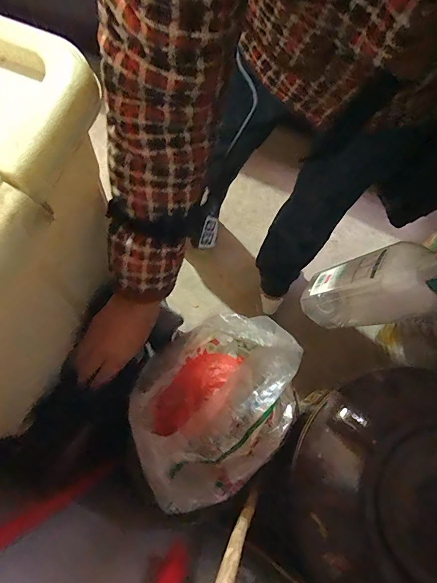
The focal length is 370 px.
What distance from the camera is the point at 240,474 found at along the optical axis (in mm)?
598

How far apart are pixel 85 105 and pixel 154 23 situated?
79 mm

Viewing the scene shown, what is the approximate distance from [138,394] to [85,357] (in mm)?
85

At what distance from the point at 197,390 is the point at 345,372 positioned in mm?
448

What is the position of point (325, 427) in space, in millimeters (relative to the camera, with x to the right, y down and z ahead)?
(178, 227, 626)

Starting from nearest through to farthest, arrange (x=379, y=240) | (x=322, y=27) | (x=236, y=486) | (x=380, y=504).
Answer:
(x=322, y=27) < (x=380, y=504) < (x=236, y=486) < (x=379, y=240)

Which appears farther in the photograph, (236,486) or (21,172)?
(236,486)

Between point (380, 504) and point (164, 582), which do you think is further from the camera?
point (380, 504)

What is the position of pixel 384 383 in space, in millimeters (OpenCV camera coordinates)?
(308, 170, 693)

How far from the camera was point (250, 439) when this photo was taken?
0.61m

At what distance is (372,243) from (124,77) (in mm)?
1079

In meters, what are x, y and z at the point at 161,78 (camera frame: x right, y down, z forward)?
(-0.045, -0.169, 0.298)

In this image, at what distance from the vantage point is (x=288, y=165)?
1.27 metres

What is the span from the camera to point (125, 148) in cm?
35.4

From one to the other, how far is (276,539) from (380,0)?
70.2 centimetres

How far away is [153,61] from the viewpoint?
0.966 ft

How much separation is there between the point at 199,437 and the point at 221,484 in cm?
8.1

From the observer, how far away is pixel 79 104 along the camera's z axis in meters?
0.29

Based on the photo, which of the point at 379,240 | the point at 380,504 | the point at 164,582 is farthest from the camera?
the point at 379,240

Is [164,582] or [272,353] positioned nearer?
[164,582]

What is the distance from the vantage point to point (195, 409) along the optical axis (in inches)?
27.29

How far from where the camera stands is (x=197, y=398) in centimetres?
70.4

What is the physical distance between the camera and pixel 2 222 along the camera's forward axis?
253mm
